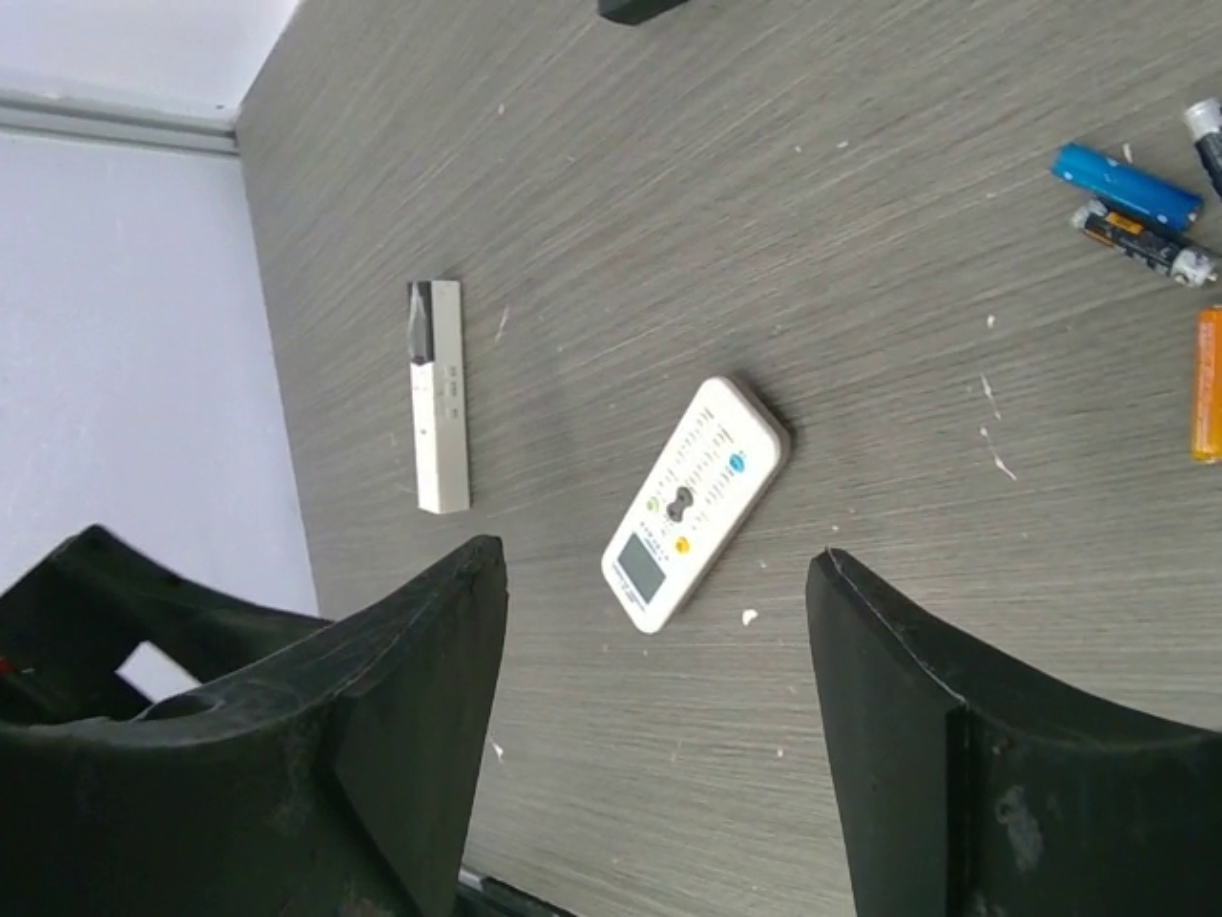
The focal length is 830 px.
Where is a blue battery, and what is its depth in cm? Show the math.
Pixel: (1159, 201)
Edges: (1058, 156), (1196, 218)
Span in the image = √((1196 − 1058)² + (218 − 156)²) = 151 px
Actual span ≈ 4.2 cm
Distance = focal length × actual span / span in the image = 830 × 4.2 / 151 = 23.1 cm
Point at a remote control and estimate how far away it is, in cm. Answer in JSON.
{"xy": [720, 457], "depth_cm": 34.8}
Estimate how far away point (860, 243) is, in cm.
31.3
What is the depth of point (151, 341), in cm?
81.2
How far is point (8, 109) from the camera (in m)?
0.749
